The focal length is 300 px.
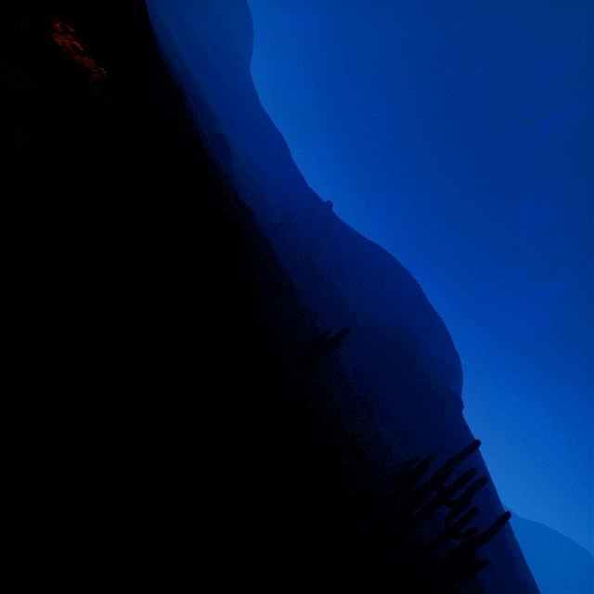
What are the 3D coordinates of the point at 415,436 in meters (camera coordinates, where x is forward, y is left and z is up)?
(42.72, -17.02, -20.09)

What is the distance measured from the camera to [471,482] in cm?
4119

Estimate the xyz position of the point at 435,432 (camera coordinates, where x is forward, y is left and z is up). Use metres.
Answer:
(45.66, -21.33, -20.90)

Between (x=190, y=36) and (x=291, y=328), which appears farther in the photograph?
(x=190, y=36)

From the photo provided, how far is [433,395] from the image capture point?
52.6 metres

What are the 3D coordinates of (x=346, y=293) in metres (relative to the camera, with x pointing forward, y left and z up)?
(67.94, -11.36, 0.74)

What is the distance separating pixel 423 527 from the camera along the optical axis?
70.5ft

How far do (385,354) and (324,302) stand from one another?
14631 millimetres

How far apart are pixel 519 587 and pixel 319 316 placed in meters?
42.5

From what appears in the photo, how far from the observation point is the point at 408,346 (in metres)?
59.4

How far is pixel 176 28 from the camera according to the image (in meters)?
71.4

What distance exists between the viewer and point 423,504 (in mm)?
25344

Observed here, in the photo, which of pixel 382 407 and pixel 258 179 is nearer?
pixel 382 407

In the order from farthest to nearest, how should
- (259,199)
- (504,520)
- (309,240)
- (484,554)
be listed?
(309,240), (259,199), (484,554), (504,520)

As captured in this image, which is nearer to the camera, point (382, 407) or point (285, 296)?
point (285, 296)

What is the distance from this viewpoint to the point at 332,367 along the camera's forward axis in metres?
28.7

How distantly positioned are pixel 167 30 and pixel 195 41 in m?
24.2

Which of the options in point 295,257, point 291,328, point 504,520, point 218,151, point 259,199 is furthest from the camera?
point 259,199

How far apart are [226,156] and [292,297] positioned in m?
34.0

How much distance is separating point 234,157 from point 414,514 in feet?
227

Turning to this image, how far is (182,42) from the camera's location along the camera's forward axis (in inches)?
2864

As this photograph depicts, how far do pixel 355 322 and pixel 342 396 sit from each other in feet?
102

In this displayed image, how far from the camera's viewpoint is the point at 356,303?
227 ft
